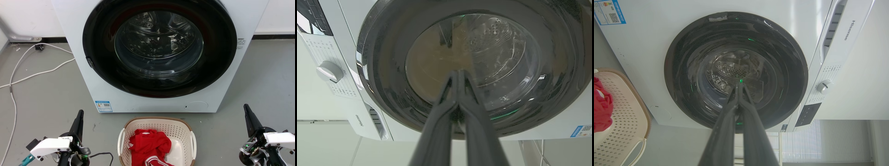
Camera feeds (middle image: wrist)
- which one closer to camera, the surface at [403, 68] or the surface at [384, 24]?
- the surface at [384, 24]
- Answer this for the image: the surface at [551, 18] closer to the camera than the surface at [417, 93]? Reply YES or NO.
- YES
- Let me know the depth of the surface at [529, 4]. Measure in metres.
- approximately 0.290 m
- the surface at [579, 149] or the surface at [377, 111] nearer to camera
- the surface at [377, 111]
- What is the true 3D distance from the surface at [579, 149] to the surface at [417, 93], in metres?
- approximately 0.755 m
